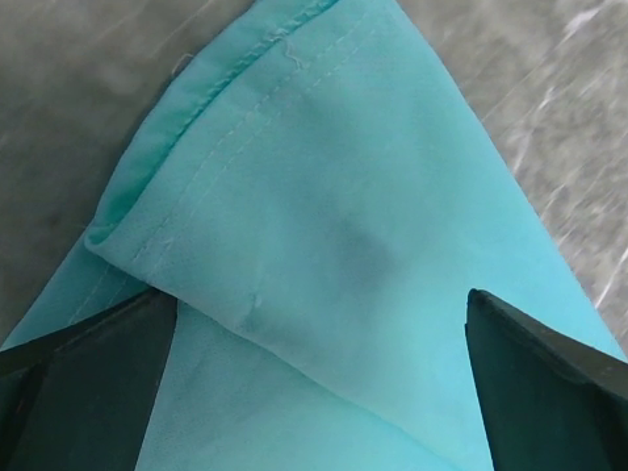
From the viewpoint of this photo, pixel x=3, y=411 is 3.0 inches away.
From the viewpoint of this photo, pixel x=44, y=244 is 5.2 inches away.
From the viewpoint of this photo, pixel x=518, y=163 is 8.3 inches away.
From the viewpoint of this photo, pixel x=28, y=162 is 4.9 inches away.
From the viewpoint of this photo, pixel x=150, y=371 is 5.3 inches away.
